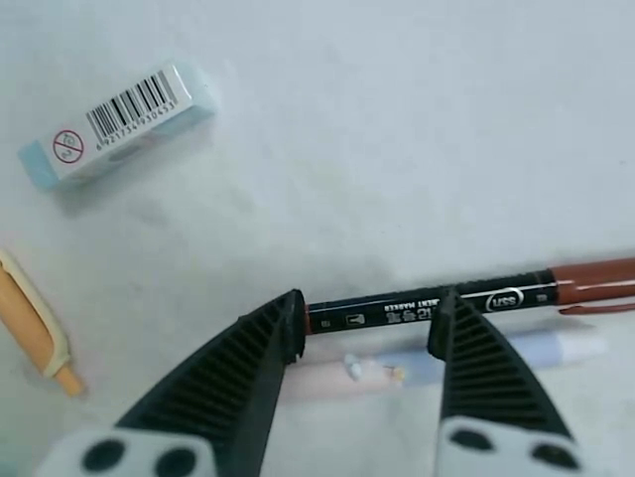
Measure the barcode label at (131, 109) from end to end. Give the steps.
Physical span ≈ 2.7 cm
Opposite edges: (93, 131), (171, 87)
Apparent span = √((171 - 93)² + (131 - 87)²) = 90 px
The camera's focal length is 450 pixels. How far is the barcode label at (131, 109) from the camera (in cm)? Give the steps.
Distance from the camera = focal length × physical span / apparent span = 450 × 2.7 / 90 = 13.5 cm
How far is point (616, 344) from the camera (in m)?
0.143
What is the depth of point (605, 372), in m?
0.144
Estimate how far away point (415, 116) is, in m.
0.139
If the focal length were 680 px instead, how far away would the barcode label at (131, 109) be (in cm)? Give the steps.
Distance from the camera = focal length × physical span / apparent span = 680 × 2.7 / 90 = 20.4 cm
